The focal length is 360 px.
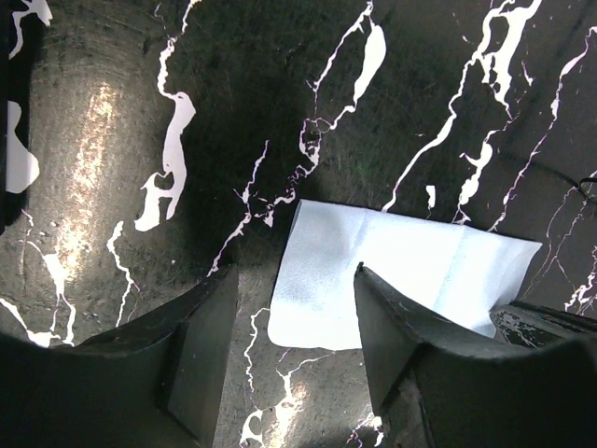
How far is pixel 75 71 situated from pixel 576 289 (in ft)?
0.88

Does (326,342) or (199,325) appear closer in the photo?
(199,325)

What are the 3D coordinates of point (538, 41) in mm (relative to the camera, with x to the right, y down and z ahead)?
(98, -76, 147)

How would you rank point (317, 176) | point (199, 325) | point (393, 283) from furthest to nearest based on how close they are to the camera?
point (393, 283) → point (317, 176) → point (199, 325)

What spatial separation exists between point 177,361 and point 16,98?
0.10 m

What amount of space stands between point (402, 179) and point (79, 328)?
0.477 feet

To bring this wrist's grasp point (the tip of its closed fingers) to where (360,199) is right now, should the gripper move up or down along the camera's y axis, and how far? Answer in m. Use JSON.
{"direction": "up", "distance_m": 0.031}

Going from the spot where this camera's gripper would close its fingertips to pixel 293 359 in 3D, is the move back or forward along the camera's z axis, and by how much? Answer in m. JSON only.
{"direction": "forward", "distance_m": 0.028}

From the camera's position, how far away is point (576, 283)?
0.21 meters

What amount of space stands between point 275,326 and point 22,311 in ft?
0.33

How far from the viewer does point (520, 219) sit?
18.0 cm

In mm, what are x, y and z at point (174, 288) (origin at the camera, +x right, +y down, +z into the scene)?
(-51, 25, 148)

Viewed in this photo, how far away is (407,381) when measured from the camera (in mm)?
81

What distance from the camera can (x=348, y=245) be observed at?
0.16m

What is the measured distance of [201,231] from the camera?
0.14 meters

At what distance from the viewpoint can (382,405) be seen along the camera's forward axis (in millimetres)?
102

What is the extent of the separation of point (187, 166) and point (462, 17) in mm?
117

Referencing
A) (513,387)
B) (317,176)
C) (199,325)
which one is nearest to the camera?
(513,387)

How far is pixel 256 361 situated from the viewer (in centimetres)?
17.2

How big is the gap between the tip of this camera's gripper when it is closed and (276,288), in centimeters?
1.5

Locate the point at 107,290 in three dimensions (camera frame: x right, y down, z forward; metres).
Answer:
(-0.075, 0.025, 0.141)

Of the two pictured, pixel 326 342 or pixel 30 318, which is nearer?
pixel 30 318

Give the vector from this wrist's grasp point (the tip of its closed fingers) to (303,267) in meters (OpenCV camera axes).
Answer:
(0.004, -0.002, 0.009)

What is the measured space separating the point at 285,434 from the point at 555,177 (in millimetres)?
191

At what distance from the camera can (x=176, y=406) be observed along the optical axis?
78 mm

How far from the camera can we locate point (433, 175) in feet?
0.52

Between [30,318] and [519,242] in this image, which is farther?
[519,242]
